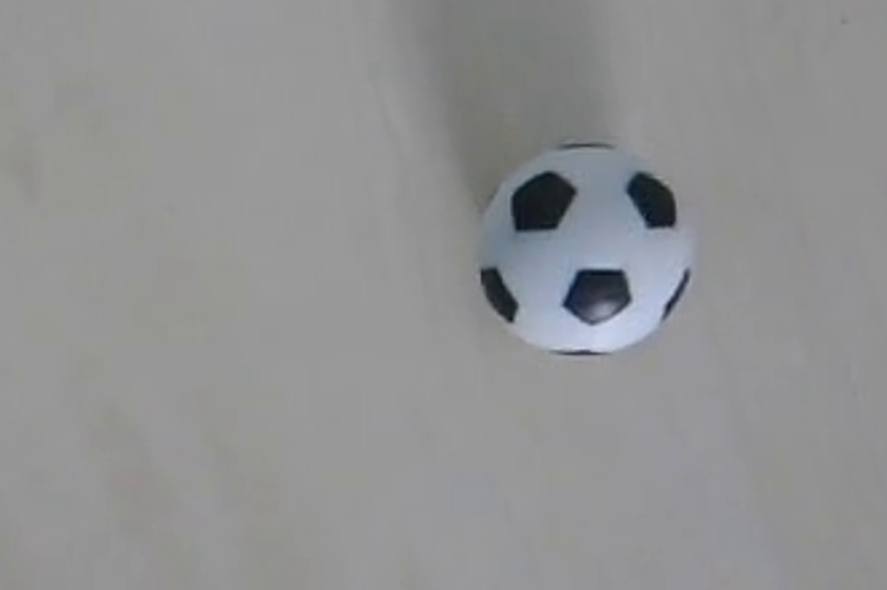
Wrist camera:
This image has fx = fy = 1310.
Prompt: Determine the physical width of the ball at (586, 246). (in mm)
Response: 35 mm

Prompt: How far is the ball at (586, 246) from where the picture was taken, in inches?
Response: 8.1 in

